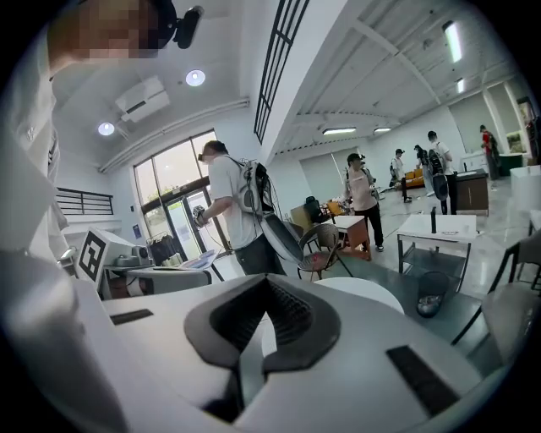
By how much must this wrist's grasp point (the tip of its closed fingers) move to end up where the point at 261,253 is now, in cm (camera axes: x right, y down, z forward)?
(-4.7, 25.3, 82.7)

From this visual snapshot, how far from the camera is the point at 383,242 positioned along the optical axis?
1917mm

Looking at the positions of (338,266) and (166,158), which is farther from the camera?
(166,158)

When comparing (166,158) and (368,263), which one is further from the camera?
(166,158)

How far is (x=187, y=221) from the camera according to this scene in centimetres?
413.5

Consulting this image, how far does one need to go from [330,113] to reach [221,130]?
141.78 inches

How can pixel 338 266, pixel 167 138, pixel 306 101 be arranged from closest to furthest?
pixel 338 266, pixel 306 101, pixel 167 138

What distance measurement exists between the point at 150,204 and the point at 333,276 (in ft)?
19.156

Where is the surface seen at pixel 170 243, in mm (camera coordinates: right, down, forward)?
(-3371, 1073, 3671)

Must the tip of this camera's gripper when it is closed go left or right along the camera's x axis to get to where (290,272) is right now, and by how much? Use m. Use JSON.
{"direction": "right", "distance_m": 0.394}

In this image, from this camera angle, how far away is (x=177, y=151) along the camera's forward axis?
13.076 feet

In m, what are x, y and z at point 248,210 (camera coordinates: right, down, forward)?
(-0.146, -0.018, 0.890)

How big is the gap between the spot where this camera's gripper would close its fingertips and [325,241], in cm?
147.3

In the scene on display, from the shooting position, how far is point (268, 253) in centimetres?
96.7

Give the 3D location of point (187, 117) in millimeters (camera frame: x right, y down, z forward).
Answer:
(-2653, -3088, 3157)

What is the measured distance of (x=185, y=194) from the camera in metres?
4.078

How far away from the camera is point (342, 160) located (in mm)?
4889

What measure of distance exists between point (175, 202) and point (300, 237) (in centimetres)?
455.6

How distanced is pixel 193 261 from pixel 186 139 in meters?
4.802

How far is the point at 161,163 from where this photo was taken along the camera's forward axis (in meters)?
3.849

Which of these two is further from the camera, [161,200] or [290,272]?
[161,200]

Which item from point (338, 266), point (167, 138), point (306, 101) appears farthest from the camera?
point (167, 138)

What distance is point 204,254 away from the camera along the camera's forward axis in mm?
1748

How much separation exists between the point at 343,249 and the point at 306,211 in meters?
2.162

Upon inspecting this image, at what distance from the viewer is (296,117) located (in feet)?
7.359

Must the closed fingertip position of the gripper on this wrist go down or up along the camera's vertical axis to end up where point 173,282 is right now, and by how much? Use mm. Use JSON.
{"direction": "down", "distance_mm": 28}

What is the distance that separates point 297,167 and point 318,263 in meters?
3.919
